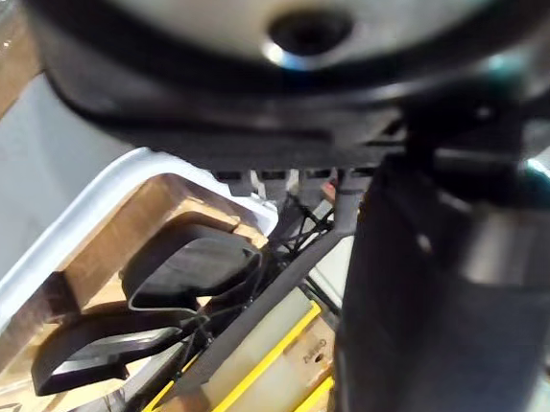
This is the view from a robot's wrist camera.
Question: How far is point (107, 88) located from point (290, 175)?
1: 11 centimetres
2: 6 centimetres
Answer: 2

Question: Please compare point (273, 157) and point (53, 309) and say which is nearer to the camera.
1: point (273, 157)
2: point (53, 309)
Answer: 1

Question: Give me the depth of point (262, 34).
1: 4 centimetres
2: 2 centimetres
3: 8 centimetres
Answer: 1

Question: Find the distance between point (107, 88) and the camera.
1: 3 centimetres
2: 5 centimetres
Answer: 2

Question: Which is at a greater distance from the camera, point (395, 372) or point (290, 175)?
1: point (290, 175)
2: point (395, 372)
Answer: 1

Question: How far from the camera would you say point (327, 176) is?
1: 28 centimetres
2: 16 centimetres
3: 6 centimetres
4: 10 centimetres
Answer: 4

